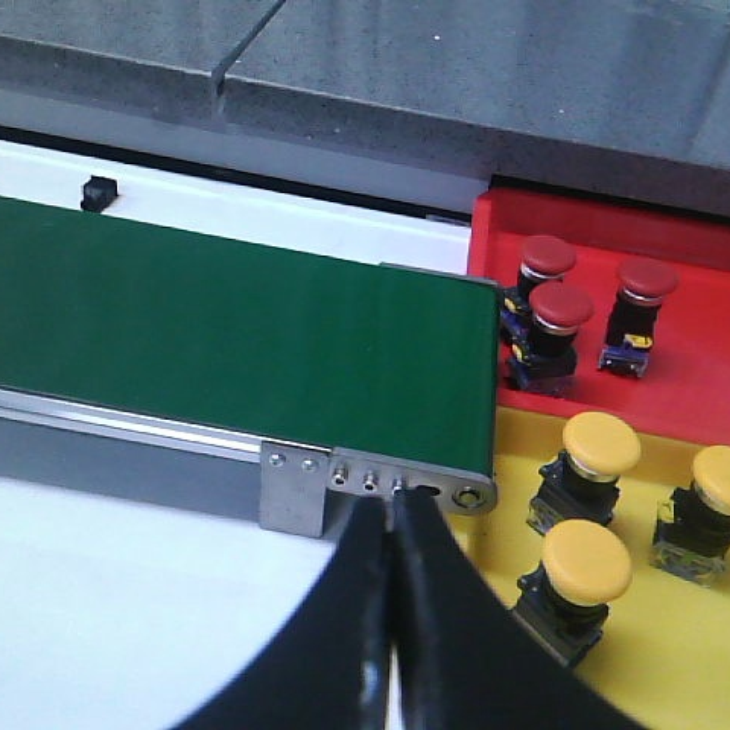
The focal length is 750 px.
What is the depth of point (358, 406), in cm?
37.1
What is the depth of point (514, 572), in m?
0.390
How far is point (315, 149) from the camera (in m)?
0.613
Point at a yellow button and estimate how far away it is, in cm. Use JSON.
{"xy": [584, 558], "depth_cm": 31.1}
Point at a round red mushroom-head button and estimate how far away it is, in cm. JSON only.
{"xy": [645, 277], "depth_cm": 46.9}
